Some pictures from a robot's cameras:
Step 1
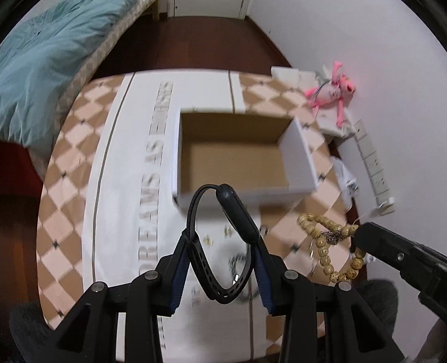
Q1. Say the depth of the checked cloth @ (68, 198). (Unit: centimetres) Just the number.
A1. 22.1

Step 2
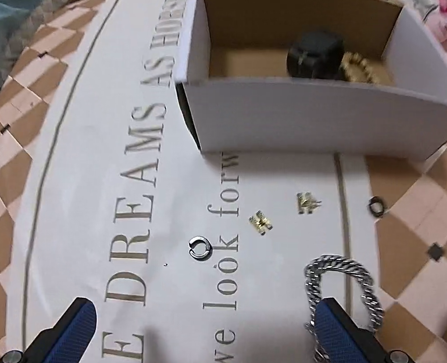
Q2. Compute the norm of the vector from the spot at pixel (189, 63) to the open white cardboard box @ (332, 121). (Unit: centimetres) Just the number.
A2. 8.4

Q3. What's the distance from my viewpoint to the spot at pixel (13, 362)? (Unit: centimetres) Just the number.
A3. 5.0

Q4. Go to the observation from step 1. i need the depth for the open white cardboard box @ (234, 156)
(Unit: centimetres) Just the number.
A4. 29.2

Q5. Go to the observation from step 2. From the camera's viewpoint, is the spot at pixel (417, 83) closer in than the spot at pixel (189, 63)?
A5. no

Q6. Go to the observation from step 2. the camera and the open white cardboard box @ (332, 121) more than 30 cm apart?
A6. no

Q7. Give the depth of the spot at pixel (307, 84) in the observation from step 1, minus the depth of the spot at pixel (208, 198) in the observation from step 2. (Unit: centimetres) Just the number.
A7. 64.7

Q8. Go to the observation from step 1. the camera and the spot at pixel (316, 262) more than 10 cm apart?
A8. yes

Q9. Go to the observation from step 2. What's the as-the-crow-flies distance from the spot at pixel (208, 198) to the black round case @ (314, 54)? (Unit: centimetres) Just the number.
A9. 11.4

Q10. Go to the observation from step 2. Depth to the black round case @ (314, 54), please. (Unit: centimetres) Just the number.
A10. 15.0

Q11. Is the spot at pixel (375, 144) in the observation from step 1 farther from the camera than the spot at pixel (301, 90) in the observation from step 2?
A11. yes

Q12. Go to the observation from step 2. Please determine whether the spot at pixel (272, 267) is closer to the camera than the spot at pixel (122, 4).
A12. yes

